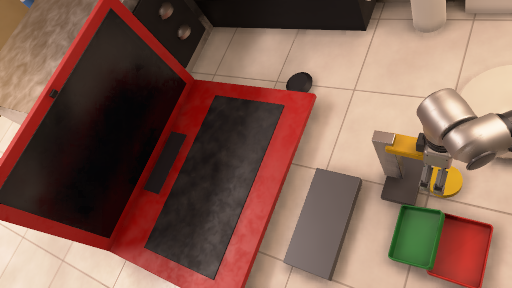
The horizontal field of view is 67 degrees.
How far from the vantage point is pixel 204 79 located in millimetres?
1615

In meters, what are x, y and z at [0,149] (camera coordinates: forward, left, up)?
(2.036, 1.351, -0.029)

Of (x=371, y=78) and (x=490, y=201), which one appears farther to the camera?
(x=371, y=78)

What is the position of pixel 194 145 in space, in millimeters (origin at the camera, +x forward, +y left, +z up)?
(1386, 221, -5)

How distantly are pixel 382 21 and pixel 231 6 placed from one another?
0.587 metres

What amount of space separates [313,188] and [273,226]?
0.571ft

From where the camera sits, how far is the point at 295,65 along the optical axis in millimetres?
1442

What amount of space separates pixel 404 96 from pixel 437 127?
0.542m

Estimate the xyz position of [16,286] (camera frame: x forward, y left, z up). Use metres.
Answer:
(1.546, 0.962, -0.572)

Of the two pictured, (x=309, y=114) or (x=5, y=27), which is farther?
(x=5, y=27)

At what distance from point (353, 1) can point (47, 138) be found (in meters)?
1.030

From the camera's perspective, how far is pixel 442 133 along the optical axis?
0.685m

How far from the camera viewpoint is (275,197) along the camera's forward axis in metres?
1.167

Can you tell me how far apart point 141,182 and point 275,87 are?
1.986ft

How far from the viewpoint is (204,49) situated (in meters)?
1.700

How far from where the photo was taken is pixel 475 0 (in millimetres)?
1179

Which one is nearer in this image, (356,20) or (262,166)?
(262,166)

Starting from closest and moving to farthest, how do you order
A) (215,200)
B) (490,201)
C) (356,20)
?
(490,201)
(215,200)
(356,20)

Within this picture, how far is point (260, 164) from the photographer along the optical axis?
4.051 ft

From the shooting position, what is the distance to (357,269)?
1038mm

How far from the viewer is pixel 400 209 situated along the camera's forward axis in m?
1.037

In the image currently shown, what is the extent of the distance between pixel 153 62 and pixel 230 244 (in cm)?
68.2

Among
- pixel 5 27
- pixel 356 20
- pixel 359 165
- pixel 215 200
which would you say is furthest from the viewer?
pixel 5 27
